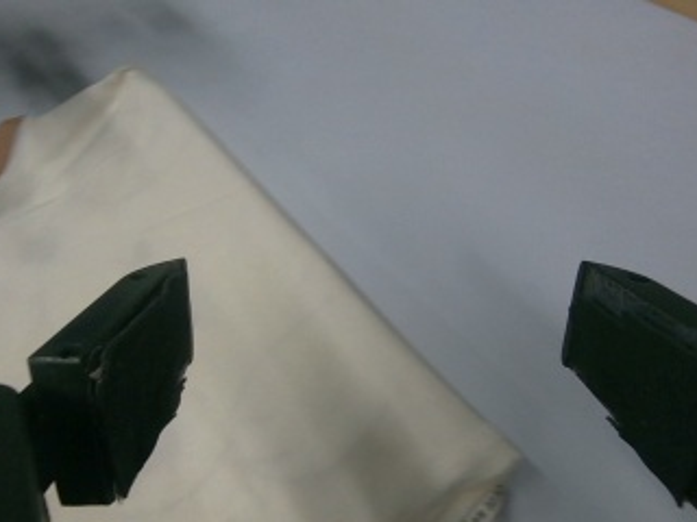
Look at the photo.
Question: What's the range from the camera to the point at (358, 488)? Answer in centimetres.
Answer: 15.2 centimetres.

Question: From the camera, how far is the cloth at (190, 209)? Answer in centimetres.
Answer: 21.8 centimetres.

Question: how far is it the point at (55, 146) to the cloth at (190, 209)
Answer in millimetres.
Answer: 97 millimetres.

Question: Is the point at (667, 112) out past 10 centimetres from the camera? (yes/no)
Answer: Yes.

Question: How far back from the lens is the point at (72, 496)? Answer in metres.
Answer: 0.064 metres.

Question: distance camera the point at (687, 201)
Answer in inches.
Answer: 8.2 inches.

